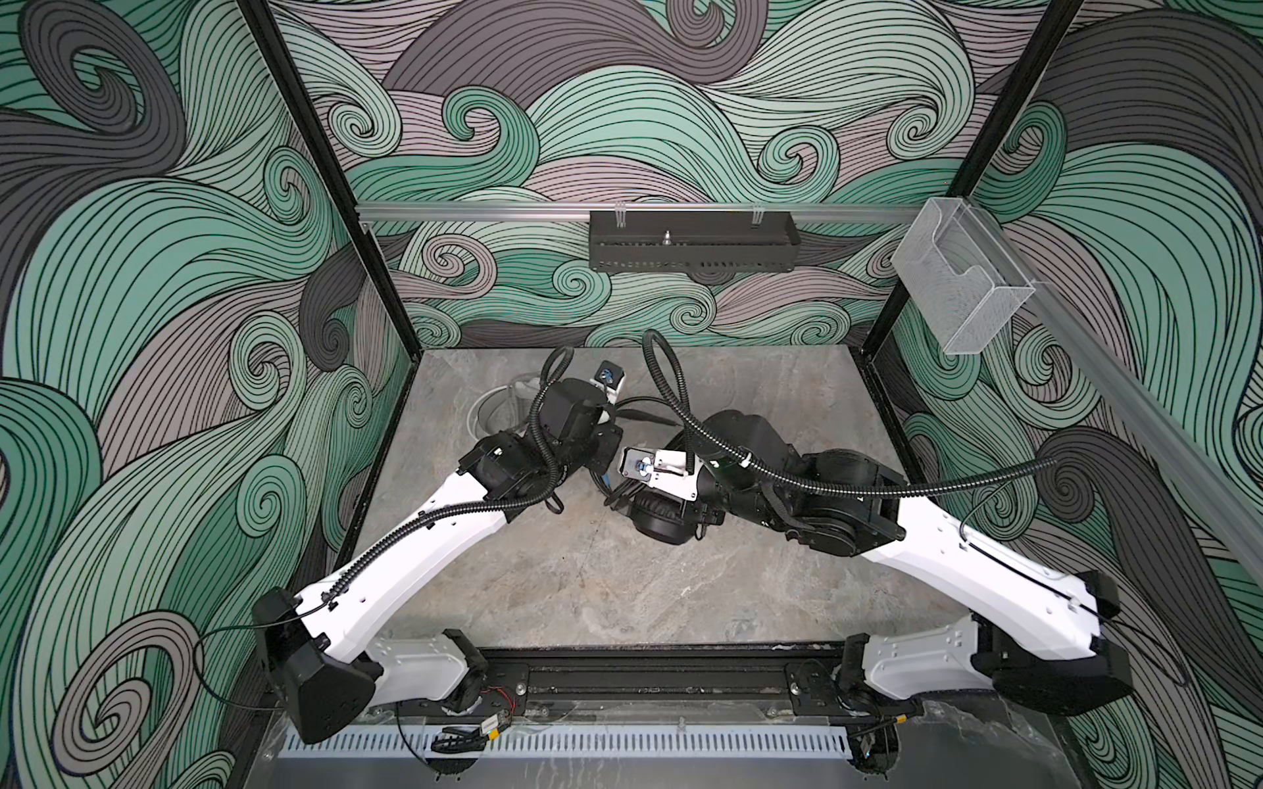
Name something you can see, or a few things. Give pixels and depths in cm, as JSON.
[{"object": "white slotted cable duct", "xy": [569, 742], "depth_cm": 71.0}, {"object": "black base rail", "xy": [521, 682], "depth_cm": 75.2}]
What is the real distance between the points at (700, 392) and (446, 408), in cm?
60.9
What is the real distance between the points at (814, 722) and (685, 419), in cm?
61.1
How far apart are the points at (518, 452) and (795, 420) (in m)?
0.799
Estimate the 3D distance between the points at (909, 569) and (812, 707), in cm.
46.0
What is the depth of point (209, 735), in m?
0.649
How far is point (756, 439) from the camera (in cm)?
40.7
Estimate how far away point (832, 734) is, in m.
0.714
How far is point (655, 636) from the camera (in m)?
0.802
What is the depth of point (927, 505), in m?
0.413
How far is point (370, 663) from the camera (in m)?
0.478
